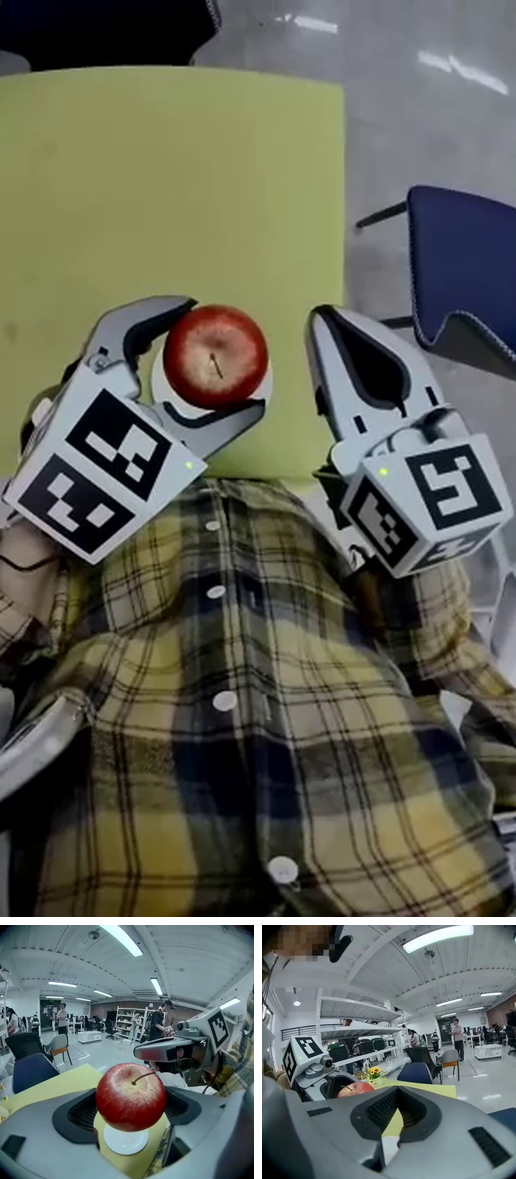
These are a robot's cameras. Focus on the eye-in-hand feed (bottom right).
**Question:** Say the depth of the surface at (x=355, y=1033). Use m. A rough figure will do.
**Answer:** Looks like 1.40 m.

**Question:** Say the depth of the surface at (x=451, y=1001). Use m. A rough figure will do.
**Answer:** Looks like 2.27 m.

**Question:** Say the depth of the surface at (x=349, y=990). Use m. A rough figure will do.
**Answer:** Looks like 1.54 m.

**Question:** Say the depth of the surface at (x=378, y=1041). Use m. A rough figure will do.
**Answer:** Looks like 1.47 m.

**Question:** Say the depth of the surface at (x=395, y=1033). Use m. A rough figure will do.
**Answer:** Looks like 2.47 m.

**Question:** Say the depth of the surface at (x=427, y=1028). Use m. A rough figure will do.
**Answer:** Looks like 4.54 m.

